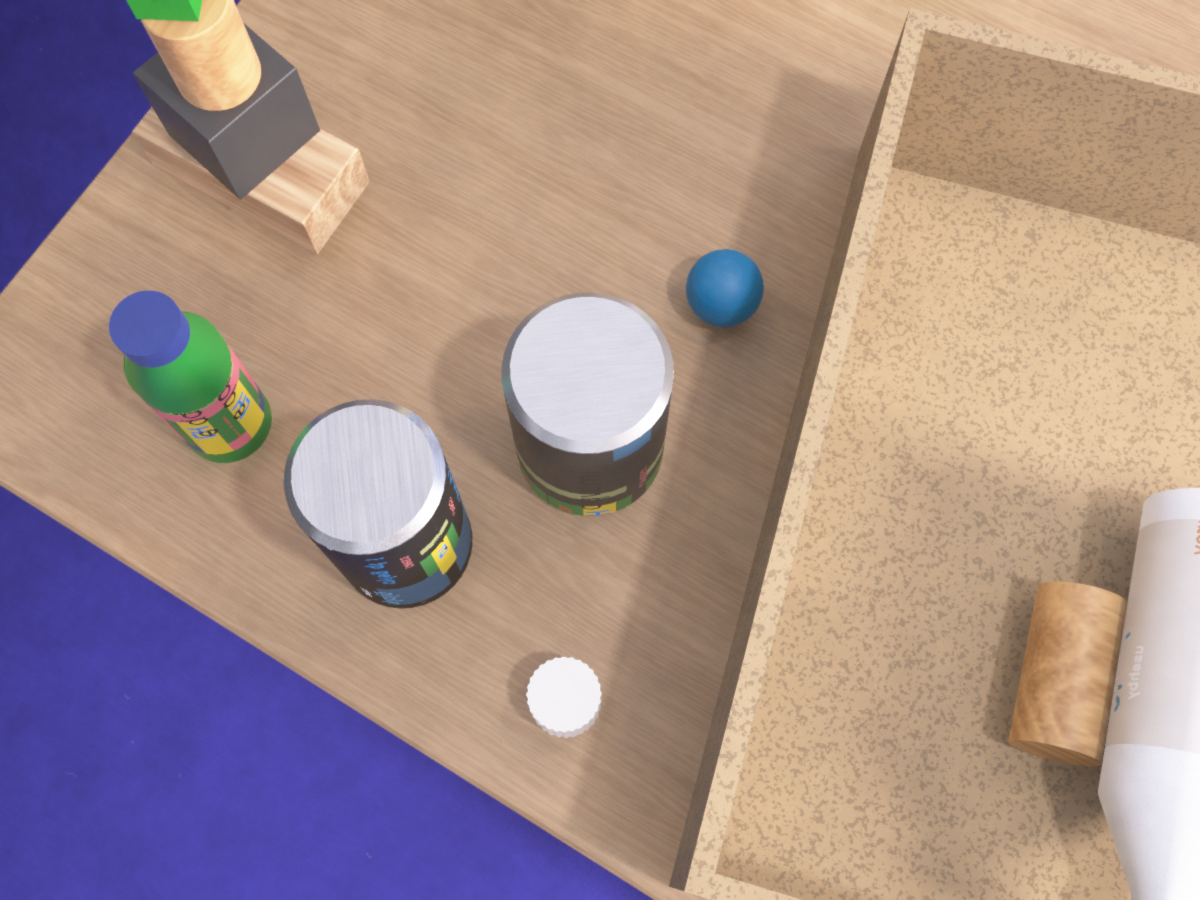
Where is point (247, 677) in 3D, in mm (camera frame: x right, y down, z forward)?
(-381, 246, 1384)

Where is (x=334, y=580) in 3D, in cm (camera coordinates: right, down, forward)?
(-13.0, 6.4, 62.9)

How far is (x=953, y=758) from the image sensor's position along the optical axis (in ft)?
1.964

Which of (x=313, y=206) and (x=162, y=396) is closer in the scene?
(x=162, y=396)

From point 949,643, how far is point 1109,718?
7.8 centimetres

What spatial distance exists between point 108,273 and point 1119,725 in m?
0.546

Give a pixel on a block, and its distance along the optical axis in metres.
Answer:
(239, 129), 0.613 metres

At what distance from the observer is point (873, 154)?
56.5 centimetres

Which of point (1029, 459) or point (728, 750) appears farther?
point (1029, 459)

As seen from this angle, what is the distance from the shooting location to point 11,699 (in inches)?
54.22

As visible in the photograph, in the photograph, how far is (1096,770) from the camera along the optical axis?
597mm

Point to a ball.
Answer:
(724, 288)

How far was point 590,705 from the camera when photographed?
1.911 ft

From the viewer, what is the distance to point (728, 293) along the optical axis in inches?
25.03

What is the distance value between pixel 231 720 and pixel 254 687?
0.135ft

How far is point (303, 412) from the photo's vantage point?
25.83 inches

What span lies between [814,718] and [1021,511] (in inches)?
5.82

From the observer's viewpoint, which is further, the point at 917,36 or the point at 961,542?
the point at 961,542

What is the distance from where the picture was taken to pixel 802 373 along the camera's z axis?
0.653m
